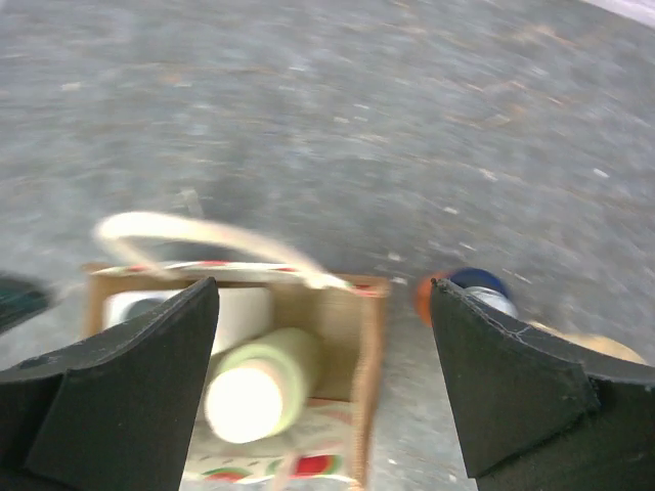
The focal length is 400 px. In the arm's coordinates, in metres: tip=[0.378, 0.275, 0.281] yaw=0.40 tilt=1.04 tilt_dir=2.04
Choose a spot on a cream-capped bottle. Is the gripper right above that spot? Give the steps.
Cream-capped bottle: at (256, 389)
Spot straight below the gripper: (355, 300)
Gap right in the image ≈ -0.059 m
Gap up in the image ≈ -0.059 m
Image right, in the arm's axes = (cos(yaw), sin(yaw)) = (cos(0.40), sin(0.40)) = (0.921, 0.389)
Image up, in the arm's axes = (-sin(yaw), cos(yaw)) = (-0.389, 0.921)
Move = gap right × image right + gap up × image up = -0.059 × (0.921, 0.389) + (-0.059) × (-0.389, 0.921) = (-0.031, -0.077) m
New position = tip + move = (0.378, 0.275) + (-0.031, -0.077) = (0.347, 0.198) m
Length of the move = √((-0.031)² + (-0.077)²) = 0.083 m
Lined up (within 0.02 m)? 0.083 ≥ 0.02, so no
